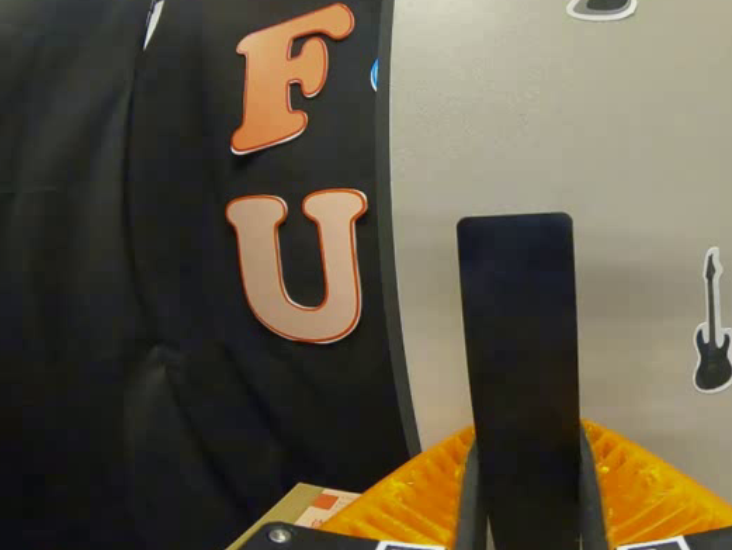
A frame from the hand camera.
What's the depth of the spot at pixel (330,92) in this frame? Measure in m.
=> 0.774 m
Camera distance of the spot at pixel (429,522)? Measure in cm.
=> 8.7 cm
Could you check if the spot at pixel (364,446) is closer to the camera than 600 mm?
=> no
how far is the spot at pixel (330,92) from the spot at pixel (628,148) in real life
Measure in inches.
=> 29.4 in
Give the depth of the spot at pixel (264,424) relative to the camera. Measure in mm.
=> 892 mm
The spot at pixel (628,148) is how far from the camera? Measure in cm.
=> 11.9 cm
